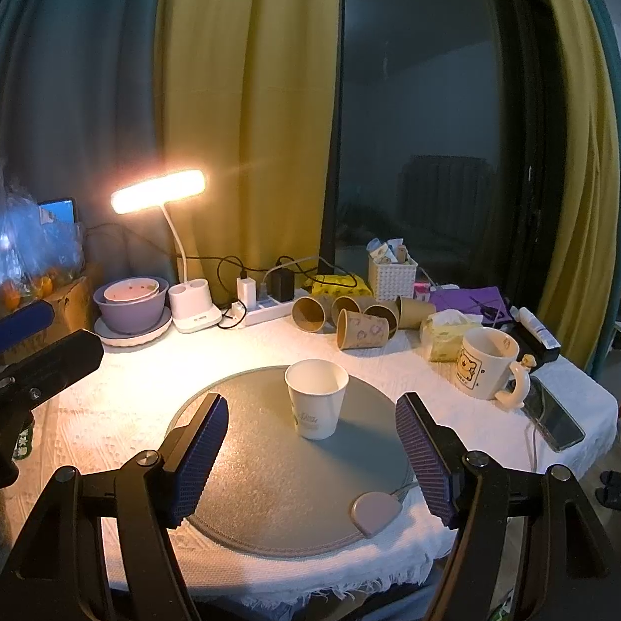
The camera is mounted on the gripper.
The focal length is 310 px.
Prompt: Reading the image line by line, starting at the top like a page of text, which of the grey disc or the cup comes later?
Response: the grey disc

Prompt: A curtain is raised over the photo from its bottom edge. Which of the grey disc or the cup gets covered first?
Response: the grey disc

